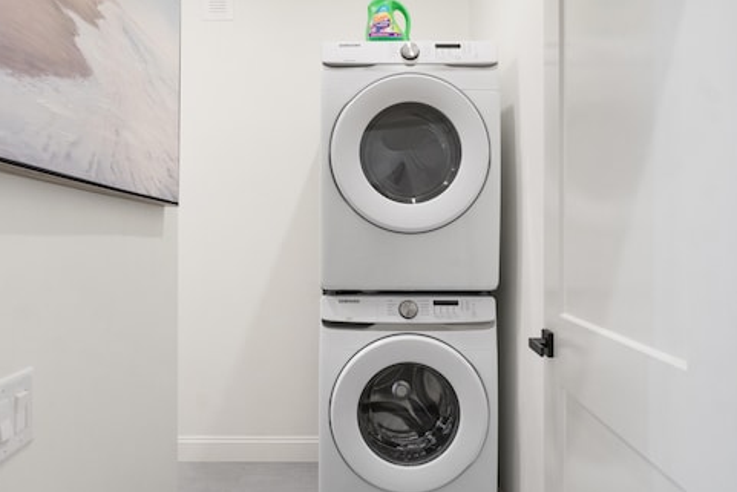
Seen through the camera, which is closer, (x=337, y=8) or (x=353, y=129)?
(x=353, y=129)

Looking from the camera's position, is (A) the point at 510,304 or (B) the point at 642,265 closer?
(B) the point at 642,265

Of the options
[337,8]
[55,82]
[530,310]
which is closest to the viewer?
[55,82]

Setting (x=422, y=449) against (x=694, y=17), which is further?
(x=422, y=449)

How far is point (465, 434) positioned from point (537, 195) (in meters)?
0.83

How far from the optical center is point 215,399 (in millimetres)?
2766

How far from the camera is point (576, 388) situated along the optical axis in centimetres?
114

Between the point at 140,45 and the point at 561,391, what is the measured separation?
1200mm

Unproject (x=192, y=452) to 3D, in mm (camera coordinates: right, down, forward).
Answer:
(-855, 1005, 2752)

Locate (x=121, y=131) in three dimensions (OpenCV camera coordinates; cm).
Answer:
(-51, -24, 117)

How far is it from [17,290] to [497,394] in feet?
5.24

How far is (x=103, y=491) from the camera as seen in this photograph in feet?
3.75

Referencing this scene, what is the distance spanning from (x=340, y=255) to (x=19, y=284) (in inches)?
46.9

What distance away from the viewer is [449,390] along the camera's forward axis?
2000 mm

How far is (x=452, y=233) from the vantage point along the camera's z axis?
6.44 feet

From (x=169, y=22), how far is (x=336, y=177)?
70 cm

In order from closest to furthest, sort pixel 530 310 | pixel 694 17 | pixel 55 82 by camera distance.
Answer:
pixel 694 17 → pixel 55 82 → pixel 530 310

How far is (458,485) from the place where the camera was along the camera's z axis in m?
1.92

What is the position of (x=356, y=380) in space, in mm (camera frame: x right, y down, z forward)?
(-41, 453, 1907)

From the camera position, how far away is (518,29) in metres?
1.97

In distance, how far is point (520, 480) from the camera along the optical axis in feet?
6.37

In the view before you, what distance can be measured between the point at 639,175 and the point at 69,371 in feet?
3.36

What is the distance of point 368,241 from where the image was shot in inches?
77.1
